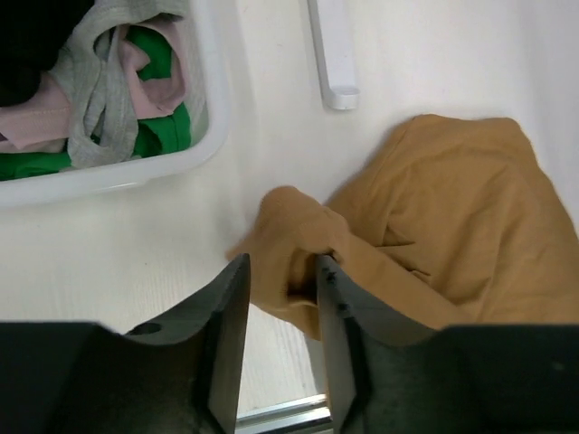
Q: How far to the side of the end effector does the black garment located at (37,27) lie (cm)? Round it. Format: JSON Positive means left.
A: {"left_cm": 15}
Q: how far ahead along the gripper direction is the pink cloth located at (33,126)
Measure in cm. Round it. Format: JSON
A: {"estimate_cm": 12}
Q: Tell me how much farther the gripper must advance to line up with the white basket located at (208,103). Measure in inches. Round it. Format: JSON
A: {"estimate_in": 5}
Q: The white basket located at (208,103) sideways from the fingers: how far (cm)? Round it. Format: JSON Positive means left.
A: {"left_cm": 6}
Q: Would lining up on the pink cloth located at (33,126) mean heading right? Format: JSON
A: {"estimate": false}
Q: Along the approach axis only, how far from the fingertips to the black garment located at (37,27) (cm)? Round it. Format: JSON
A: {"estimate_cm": 14}
